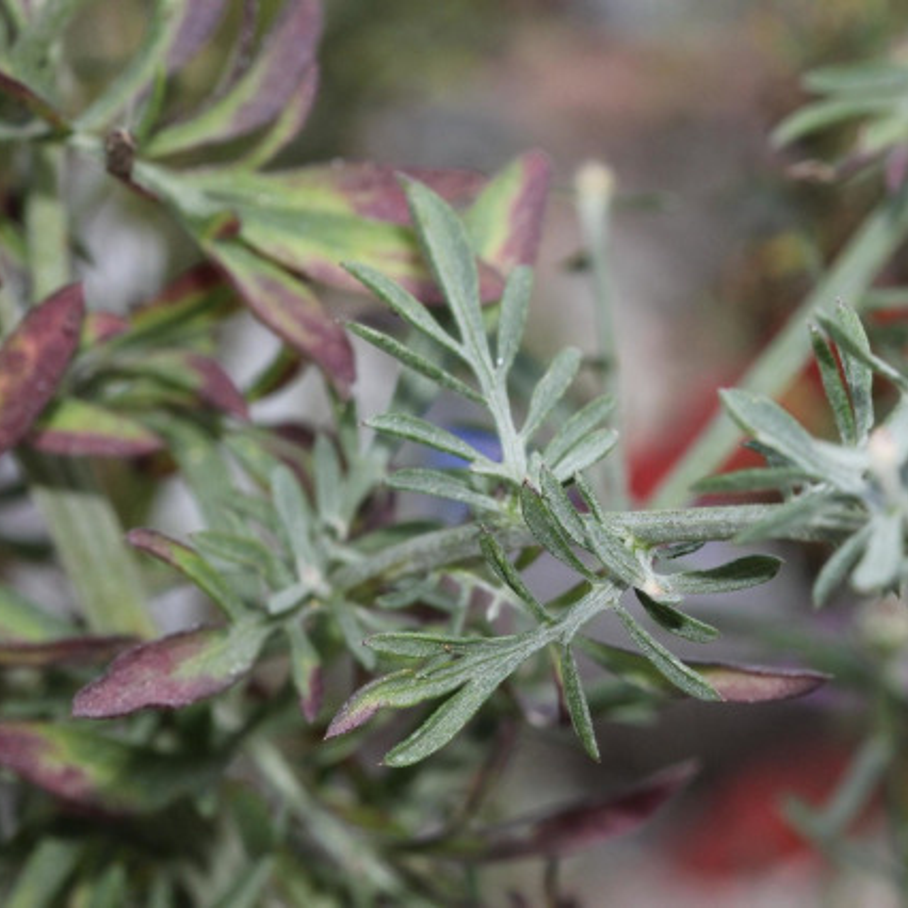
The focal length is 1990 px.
1. What's your best estimate of how long the purple tinged leaf at (342, 222) is?
~3.1 cm
2. depth of the purple tinged leaf at (342, 222)
~18.4 cm
3. Quick check: width of the silvery green leaf at (450, 265)?
~0.3 cm
4. Please tell me whether the reddish purple leaf at (88, 766) or the green stem at (830, 295) is farther from the camera.
the green stem
